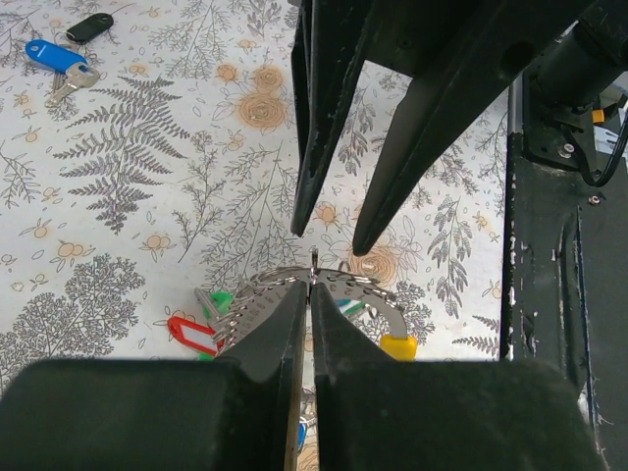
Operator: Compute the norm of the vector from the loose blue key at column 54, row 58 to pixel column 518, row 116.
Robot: 43.9 centimeters.
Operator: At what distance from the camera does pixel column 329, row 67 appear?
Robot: 10.5 centimeters.
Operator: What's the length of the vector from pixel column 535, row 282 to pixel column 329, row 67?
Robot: 28.0 centimeters.
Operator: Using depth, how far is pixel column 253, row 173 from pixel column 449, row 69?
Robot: 23.1 centimeters.
